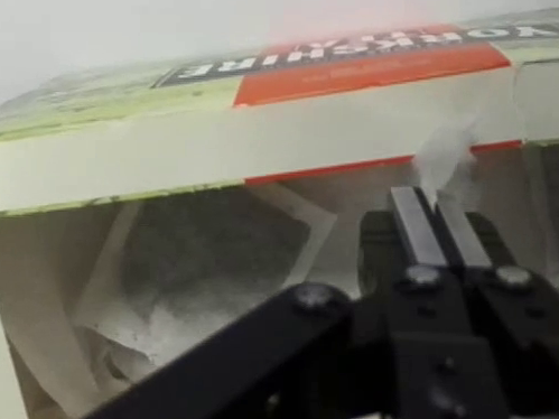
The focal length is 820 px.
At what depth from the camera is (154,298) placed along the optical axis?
27.0 centimetres

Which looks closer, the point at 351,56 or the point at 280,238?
the point at 351,56

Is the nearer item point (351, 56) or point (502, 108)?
point (502, 108)

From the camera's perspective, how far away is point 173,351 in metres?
0.274

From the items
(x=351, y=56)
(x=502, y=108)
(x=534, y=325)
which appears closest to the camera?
(x=534, y=325)

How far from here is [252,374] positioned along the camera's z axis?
10.6 centimetres

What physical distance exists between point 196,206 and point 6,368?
0.073 m

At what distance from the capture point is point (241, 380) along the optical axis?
0.105 meters

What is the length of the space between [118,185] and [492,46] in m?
0.105

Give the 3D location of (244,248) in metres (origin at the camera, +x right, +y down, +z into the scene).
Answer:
(-0.011, 0.012, 0.262)

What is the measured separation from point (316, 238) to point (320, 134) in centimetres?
6.8

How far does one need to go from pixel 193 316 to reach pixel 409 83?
0.116 m

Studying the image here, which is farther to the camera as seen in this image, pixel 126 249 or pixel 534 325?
pixel 126 249

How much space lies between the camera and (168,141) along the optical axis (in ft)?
0.661

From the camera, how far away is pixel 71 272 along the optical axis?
266 mm

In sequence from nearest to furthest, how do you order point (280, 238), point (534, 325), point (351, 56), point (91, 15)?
point (534, 325), point (351, 56), point (280, 238), point (91, 15)

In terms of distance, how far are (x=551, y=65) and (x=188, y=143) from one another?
0.088 metres

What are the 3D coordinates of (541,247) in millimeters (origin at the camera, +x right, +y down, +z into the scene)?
(83, 12, 260)

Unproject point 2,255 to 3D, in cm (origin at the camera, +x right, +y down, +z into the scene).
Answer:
(-7.4, 1.2, 22.2)

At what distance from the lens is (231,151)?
0.658 ft

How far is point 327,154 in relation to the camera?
198 mm

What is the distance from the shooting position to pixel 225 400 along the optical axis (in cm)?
10.2

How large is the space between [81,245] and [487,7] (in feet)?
0.561
